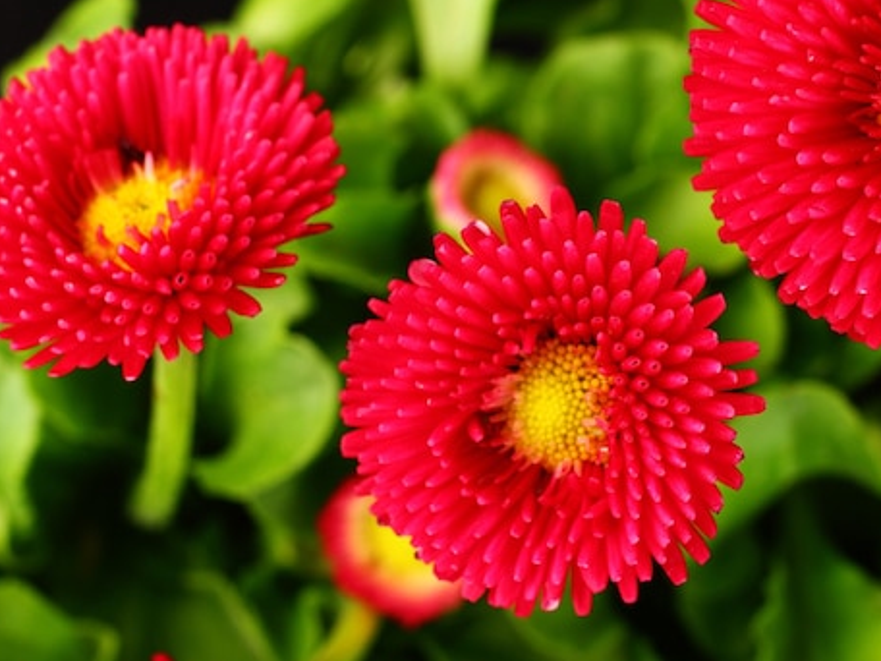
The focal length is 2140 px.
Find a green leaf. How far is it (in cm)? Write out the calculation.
Location: (267, 401)
Edge pixels: (244, 499), (294, 283)
Apparent span = √((294 − 244)² + (499 − 283)²) = 222 px
Physical span ≈ 2.4 cm
Distance = focal length × physical span / apparent span = 2140 × 2.4 / 222 = 23.1 cm
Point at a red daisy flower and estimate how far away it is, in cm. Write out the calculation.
Location: (547, 406)
Edge pixels: (366, 321), (721, 495)
Apparent span = √((721 − 366)² + (495 − 321)²) = 395 px
Physical span ≈ 3.2 cm
Distance = focal length × physical span / apparent span = 2140 × 3.2 / 395 = 17.3 cm
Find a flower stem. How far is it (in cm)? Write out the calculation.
Location: (167, 441)
Edge pixels: (151, 528), (184, 350)
Apparent span = √((184 − 151)² + (528 − 350)²) = 181 px
Physical span ≈ 1.9 cm
Distance = focal length × physical span / apparent span = 2140 × 1.9 / 181 = 22.5 cm
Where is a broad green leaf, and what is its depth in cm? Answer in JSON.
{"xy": [812, 451], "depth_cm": 22.7}
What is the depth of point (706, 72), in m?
0.171
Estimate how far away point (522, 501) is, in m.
0.174
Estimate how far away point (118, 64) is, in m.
0.186
